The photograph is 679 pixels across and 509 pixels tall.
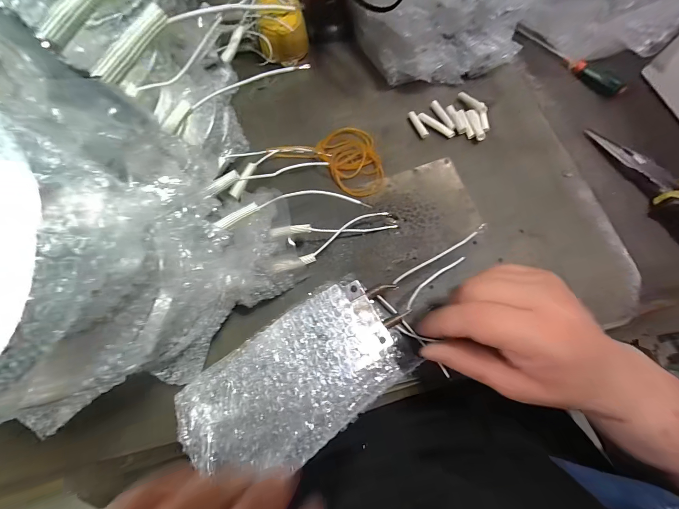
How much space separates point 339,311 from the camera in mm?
222

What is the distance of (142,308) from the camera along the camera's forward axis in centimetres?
13.5

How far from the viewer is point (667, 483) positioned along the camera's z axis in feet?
0.622

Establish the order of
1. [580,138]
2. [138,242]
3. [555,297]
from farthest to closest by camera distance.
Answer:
[580,138] > [555,297] > [138,242]

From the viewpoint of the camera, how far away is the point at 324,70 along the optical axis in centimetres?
34.3

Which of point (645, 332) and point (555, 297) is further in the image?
point (645, 332)

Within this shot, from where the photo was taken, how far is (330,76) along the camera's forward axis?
0.340 m

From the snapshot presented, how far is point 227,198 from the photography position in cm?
22.6

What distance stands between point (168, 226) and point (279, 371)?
0.408ft

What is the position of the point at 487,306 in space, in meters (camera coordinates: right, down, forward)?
(0.086, 0.030, 0.167)

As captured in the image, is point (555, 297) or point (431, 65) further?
point (431, 65)

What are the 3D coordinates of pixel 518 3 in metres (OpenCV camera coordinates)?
(0.184, -0.259, 0.295)

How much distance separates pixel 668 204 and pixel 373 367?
317 mm

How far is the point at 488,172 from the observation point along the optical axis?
0.294m

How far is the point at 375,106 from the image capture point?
12.75 inches

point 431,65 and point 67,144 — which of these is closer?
point 67,144

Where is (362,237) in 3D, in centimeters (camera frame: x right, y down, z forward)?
(2.1, -1.6, 27.0)

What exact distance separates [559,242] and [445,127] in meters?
0.161

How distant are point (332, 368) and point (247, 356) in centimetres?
6.3

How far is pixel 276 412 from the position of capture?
0.645 ft

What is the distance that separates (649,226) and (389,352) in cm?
29.5

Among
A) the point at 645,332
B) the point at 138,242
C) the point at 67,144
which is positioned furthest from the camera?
the point at 645,332

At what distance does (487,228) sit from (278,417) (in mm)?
239
